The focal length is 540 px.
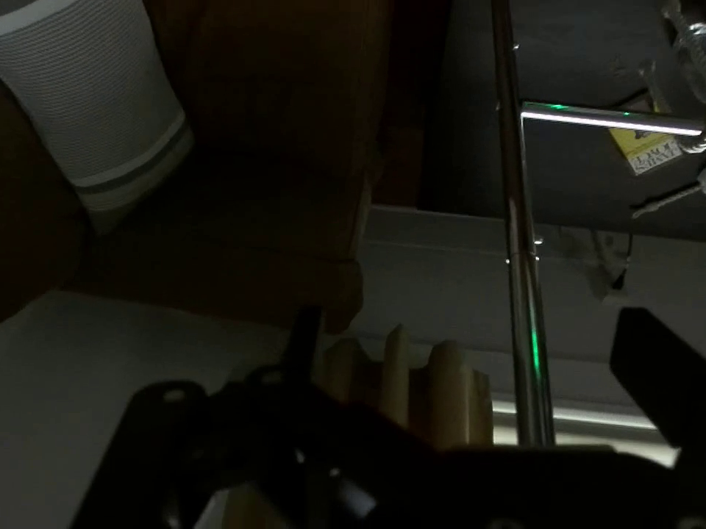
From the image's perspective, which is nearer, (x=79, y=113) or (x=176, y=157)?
(x=79, y=113)

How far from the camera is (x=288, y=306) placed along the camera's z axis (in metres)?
1.214

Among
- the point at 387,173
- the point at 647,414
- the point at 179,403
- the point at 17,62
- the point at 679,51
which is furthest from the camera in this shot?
the point at 387,173

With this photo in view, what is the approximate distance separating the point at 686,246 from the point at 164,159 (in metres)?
1.615

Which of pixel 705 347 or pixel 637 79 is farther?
pixel 705 347

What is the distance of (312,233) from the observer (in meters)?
1.178

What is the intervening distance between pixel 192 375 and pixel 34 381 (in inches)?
16.48

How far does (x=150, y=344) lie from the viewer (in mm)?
1539

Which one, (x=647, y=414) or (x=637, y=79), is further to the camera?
(x=637, y=79)

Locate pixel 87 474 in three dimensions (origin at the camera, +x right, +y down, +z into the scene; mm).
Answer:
(-634, 506, 1308)

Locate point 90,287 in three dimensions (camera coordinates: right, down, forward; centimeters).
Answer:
(-60.6, 5.4, 126.2)

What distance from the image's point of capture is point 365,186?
1304 millimetres

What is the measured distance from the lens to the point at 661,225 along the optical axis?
124.1 cm

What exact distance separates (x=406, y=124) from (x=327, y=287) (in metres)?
0.591

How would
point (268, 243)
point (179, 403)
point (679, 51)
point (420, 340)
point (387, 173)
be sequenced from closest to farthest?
point (179, 403)
point (679, 51)
point (268, 243)
point (420, 340)
point (387, 173)

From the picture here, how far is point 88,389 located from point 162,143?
0.733m

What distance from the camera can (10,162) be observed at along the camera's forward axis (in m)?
0.973

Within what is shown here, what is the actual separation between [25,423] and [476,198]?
1.258m

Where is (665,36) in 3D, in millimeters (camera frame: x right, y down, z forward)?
(540, -394, 921)

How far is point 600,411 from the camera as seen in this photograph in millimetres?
1322

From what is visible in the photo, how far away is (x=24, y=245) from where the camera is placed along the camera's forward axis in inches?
42.03

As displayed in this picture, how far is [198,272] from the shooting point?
1194mm

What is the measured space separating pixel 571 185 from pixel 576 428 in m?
0.600
